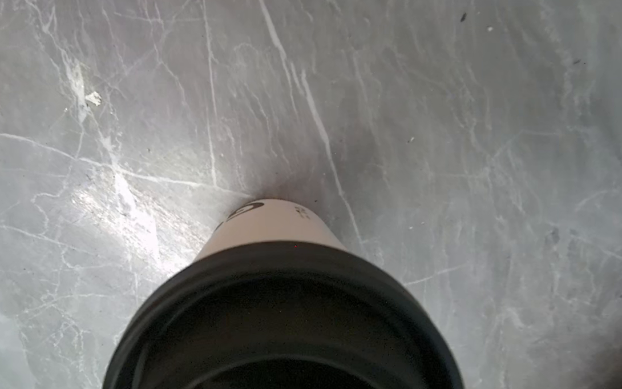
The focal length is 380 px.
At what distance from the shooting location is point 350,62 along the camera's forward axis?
0.181m

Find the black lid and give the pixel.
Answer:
(282, 342)

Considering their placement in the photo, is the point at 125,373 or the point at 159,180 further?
the point at 159,180

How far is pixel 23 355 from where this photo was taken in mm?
207

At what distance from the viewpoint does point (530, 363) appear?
0.726 feet

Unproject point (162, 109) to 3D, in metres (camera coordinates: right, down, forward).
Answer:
(-0.073, -0.039, 0.180)

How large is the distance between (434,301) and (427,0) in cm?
13.4

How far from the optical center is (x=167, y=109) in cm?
18.1

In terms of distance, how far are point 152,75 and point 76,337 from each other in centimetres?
14.9

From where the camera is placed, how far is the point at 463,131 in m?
0.191

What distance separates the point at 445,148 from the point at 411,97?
0.092 feet

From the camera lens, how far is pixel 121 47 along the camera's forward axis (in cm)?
17.3

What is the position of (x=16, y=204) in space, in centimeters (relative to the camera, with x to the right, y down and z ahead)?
(-16.0, 0.5, 18.7)

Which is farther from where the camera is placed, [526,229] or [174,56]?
[526,229]

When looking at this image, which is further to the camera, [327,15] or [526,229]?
[526,229]

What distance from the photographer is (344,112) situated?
0.186 m

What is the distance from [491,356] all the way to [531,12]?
157mm

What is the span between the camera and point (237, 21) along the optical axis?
0.570 feet
